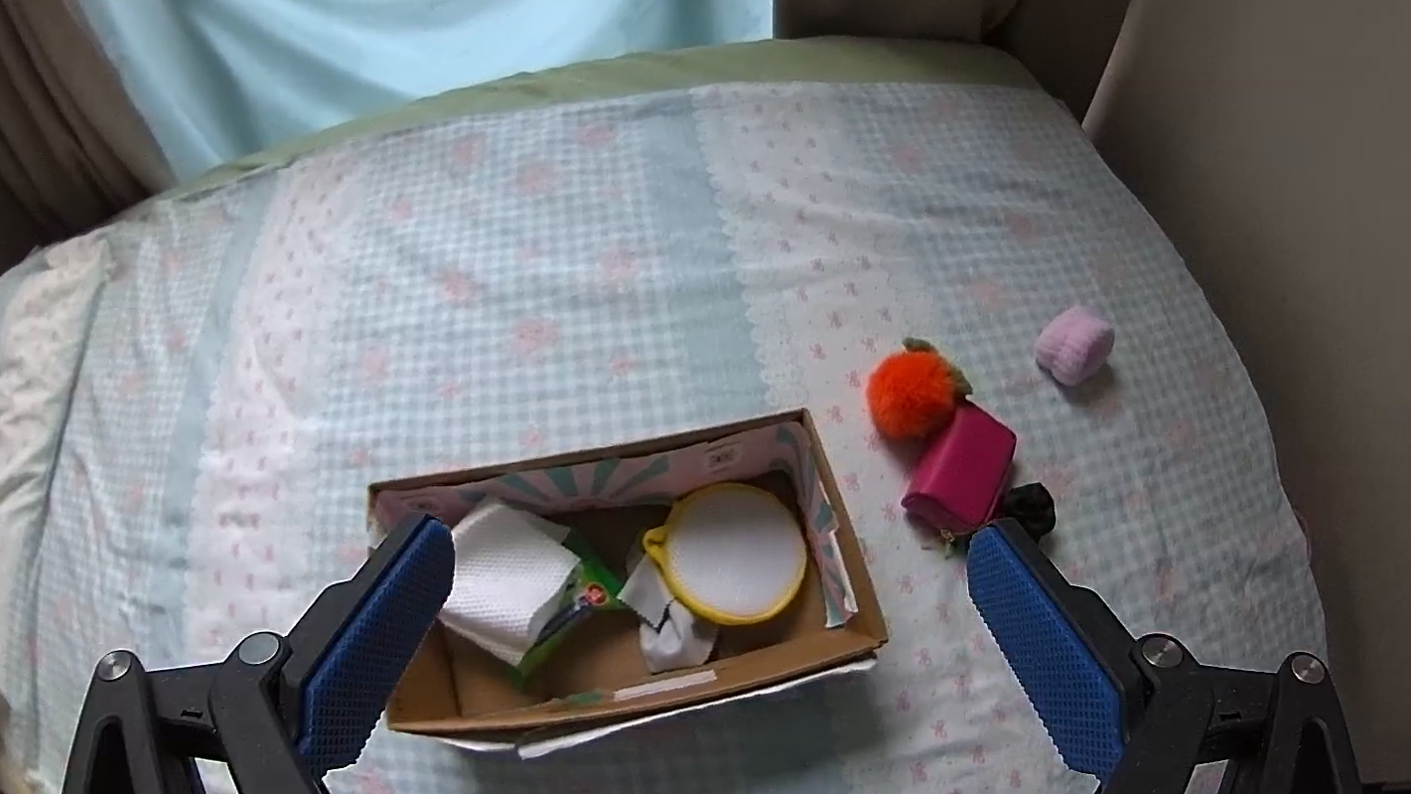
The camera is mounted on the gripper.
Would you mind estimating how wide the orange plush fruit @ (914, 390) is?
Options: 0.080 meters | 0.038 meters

0.080 meters

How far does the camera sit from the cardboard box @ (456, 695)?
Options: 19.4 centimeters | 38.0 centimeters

38.0 centimeters

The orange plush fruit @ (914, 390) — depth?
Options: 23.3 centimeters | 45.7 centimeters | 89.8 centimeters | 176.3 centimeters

45.7 centimeters

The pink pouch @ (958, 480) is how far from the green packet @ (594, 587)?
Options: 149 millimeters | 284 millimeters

284 millimeters

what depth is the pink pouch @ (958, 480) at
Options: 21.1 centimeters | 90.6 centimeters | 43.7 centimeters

43.7 centimeters

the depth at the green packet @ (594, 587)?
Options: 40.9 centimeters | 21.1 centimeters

40.9 centimeters

